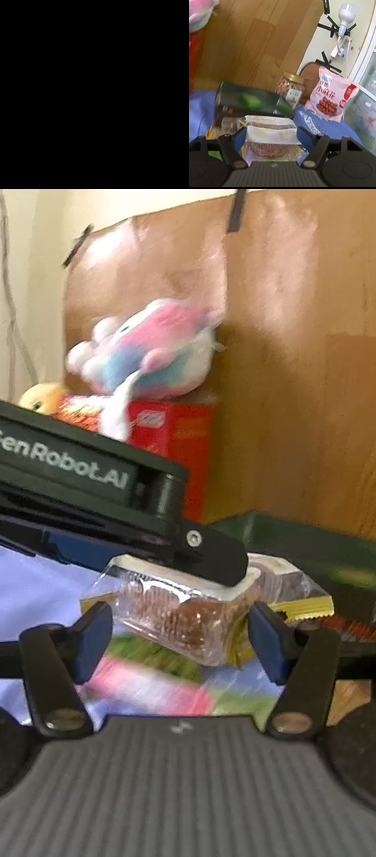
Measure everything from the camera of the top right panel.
### The wrapped cake pack @ (270,138) and pixel (269,84): which one is nearer to the camera? Answer in a sentence.
Of the two, the wrapped cake pack @ (270,138) and pixel (269,84), the one nearest the camera is the wrapped cake pack @ (270,138).

### i need the depth for pixel (275,31)
Tell me briefly.
Pixel (275,31) has a depth from the camera of 0.392 m.

### Which one's further back, pixel (278,92) or pixel (216,49)? Answer in a sentence.
Between pixel (278,92) and pixel (216,49), the more distant from the lens is pixel (278,92).

### What's the z-distance of pixel (241,15) from the camera? Tell me briefly.
The camera is separated from pixel (241,15) by 0.318 m.

### Who's closer to the camera, pixel (204,154) or pixel (197,127)? Answer in a sentence.
Comparing pixel (204,154) and pixel (197,127), the smaller distance from the camera belongs to pixel (204,154).

